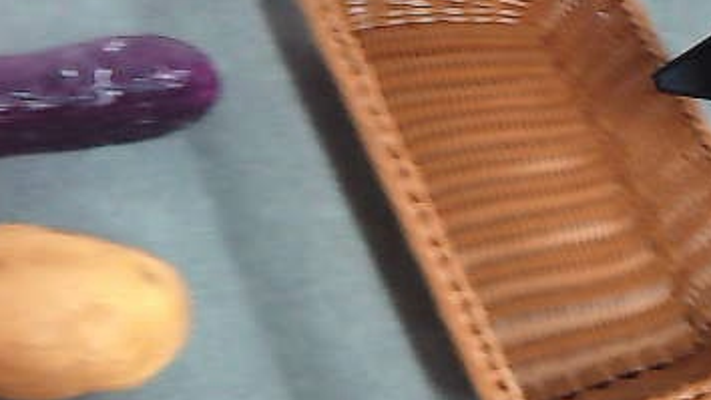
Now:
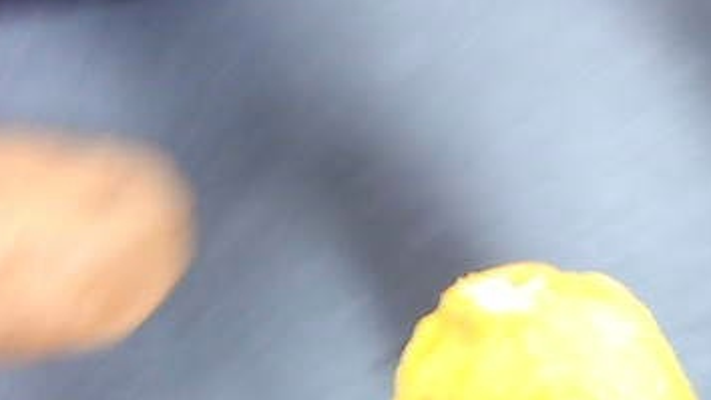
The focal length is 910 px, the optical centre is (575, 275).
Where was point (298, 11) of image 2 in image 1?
[263, 167]
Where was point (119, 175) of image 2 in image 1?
[155, 262]
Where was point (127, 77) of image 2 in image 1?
[129, 202]
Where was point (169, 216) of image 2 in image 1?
[183, 296]
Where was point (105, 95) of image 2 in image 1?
[111, 214]
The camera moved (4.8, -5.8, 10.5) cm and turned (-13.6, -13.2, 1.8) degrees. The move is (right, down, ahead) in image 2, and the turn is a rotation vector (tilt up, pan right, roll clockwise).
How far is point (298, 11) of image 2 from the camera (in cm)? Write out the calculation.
Match in image 1: (263, 167)
Lens distortion: small
With the camera's turn undone = (263, 167) rotated by (13.6, 13.2, -1.8) degrees = (467, -45)
Parallax in x = 467 − 298 = 169 px
Pixels from centre = 467 − 575 = -108 px
Depth = (focal length × move right − pixels from centre × move ahead) / parallax = (910 × 4.8 − (-108) × 10.5) / 169 = (4368 − (-1134)) / 169 = 5502 / 169 = 32.6 cm
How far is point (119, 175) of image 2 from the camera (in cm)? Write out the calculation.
Match in image 1: (155, 262)
Lens distortion: small
With the camera's turn undone = (155, 262) rotated by (13.6, 13.2, -1.8) degrees = (378, 59)
Parallax in x = 378 − 119 = 259 px
Pixels from centre = 378 − 575 = -197 px
Depth = (focal length × move right − pixels from centre × move ahead) / parallax = (910 × 4.8 − (-197) × 10.5) / 259 = (4368 − (-2068.5)) / 259 = 6436.5 / 259 = 24.9 cm
